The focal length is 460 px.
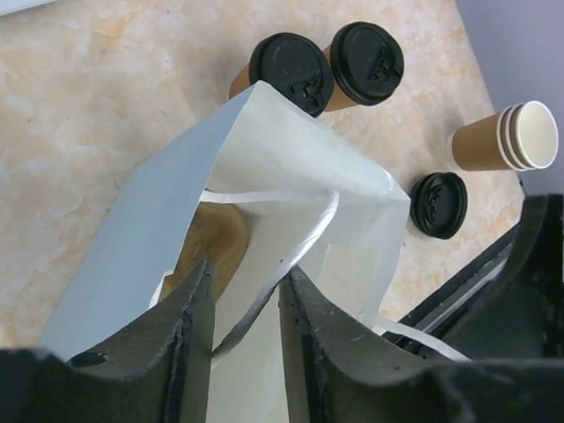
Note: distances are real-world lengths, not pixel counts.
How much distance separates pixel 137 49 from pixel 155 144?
100 millimetres

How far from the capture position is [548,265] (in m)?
0.254

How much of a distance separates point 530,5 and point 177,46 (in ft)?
1.855

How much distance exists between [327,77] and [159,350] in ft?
1.371

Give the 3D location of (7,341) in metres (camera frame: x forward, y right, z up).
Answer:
(0.380, -0.240, -0.114)

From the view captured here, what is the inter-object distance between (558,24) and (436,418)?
2.743 feet

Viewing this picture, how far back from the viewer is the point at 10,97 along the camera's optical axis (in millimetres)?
394

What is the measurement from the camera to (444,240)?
0.681 metres

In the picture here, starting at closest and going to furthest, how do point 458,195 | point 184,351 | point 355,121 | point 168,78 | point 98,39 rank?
point 184,351 < point 98,39 < point 168,78 < point 355,121 < point 458,195

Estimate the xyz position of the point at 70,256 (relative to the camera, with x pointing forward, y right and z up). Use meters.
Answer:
(0.412, -0.198, -0.042)

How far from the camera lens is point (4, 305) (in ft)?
1.249

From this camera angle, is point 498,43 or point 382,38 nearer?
point 382,38

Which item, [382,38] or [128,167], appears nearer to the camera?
[128,167]

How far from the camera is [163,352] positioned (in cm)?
7.6

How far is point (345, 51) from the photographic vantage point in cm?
47.7

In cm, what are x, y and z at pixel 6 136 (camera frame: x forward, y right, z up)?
(39.1, -24.7, 6.7)

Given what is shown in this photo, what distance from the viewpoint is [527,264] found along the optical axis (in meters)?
0.251

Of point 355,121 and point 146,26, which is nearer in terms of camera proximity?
point 146,26

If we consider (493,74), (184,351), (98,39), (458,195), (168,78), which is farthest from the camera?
(493,74)

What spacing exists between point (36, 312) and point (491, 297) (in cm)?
36.5

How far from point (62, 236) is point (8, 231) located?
46 mm

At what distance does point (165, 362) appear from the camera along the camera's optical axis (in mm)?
70

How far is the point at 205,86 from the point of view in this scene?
49.8cm
